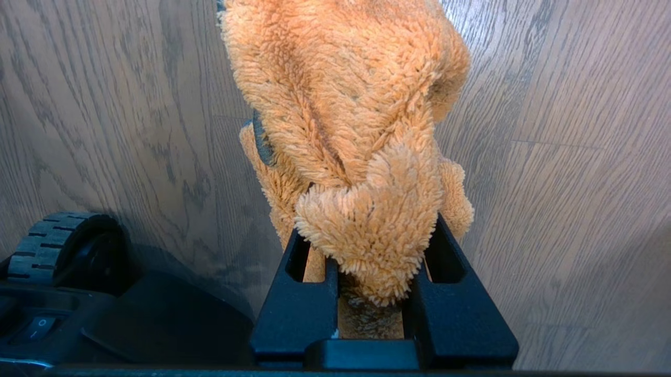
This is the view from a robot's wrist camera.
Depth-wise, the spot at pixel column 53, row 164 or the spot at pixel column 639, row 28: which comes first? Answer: The spot at pixel column 639, row 28.
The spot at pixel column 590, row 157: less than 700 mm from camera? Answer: Yes.
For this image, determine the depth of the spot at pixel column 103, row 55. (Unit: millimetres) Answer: About 364 mm.
